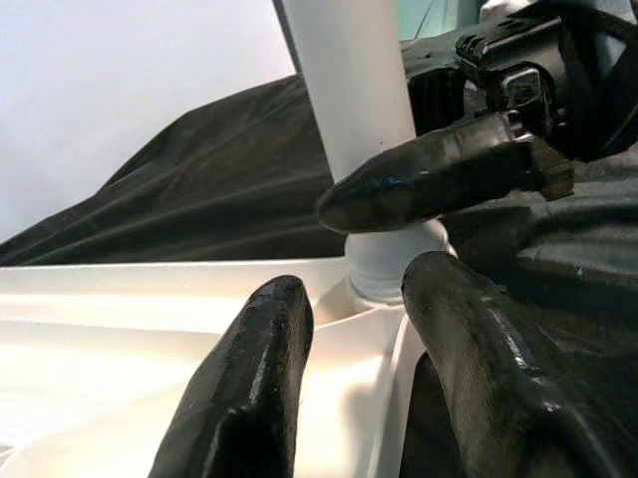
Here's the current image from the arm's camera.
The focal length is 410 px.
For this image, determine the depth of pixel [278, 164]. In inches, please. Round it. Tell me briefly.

In this image, the depth of pixel [278, 164] is roughly 15 inches.

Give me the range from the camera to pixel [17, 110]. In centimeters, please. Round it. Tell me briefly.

Measured from the camera, pixel [17, 110] is 46 centimeters away.

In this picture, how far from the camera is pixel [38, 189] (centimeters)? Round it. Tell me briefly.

The range from the camera to pixel [38, 189] is 48 centimeters.

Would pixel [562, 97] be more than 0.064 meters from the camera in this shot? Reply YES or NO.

YES

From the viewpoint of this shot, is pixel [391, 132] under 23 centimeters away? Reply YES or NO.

YES

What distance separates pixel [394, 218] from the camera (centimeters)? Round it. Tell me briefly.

From the viewpoint of this photo, pixel [394, 218] is 13 centimeters away.

